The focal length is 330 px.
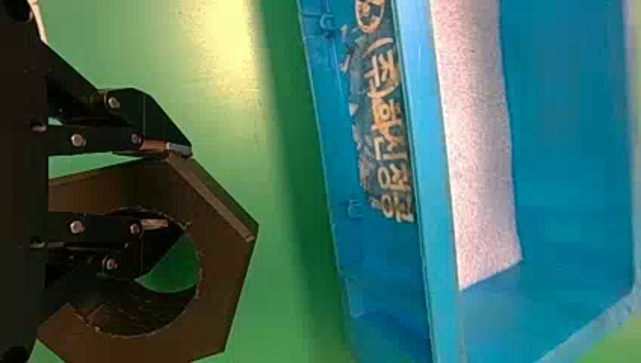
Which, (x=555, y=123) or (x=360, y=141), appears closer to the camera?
(x=360, y=141)

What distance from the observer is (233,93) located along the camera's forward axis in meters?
0.215

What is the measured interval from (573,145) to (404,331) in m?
0.223

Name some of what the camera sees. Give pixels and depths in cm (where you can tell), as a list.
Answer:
- blue plastic bin (442, 182): 16.0 cm
- black hexagonal nut (227, 263)

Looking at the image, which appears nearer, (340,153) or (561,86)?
(340,153)

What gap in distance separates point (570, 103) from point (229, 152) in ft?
0.940

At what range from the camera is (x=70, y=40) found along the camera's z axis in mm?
176

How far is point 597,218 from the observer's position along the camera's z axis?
0.907 feet

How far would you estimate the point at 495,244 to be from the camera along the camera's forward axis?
0.321 meters

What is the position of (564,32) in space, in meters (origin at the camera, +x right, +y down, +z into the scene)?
(0.204, -0.128, 0.272)

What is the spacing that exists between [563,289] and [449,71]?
0.213 meters

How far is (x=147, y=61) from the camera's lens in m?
0.193

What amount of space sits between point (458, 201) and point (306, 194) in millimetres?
147

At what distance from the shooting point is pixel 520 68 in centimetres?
30.6

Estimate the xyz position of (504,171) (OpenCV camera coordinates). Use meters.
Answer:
(0.182, -0.013, 0.325)

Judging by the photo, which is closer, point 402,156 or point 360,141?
point 402,156

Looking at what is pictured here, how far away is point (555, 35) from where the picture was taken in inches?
10.92

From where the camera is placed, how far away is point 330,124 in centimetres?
23.1
